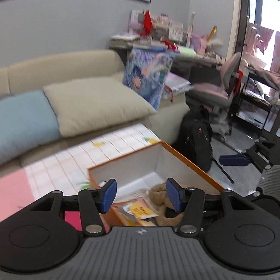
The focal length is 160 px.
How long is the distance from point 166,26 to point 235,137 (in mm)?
1394

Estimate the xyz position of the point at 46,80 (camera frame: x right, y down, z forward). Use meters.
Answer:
(-0.663, -0.422, 0.949)

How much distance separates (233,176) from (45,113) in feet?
4.114

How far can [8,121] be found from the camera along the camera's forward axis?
0.448 m

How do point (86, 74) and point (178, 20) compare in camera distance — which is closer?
point (86, 74)

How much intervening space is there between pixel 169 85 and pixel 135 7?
111.9cm

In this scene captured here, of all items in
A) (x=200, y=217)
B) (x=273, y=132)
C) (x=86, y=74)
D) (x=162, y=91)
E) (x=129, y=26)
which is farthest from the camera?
(x=273, y=132)

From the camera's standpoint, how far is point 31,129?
18.36 inches

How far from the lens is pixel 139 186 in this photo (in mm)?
428

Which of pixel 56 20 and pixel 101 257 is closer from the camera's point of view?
pixel 101 257

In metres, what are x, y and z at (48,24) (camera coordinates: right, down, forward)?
(-0.728, -0.926, 0.872)

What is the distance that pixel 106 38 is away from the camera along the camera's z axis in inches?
50.81

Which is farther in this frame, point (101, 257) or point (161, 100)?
point (161, 100)

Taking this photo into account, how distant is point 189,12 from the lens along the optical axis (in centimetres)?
165.7

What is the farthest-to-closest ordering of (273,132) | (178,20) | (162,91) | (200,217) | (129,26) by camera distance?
(178,20) > (273,132) > (129,26) > (162,91) > (200,217)

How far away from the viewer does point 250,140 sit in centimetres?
152.9

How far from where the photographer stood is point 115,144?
572mm

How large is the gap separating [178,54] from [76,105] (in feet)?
2.823

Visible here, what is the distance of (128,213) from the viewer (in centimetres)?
29.3

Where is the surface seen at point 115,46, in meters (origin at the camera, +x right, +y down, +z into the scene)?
(-0.228, -0.863, 1.293)

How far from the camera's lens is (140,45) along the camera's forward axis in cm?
107.4

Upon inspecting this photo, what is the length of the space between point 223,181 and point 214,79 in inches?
54.06

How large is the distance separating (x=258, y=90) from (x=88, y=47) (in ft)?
7.948
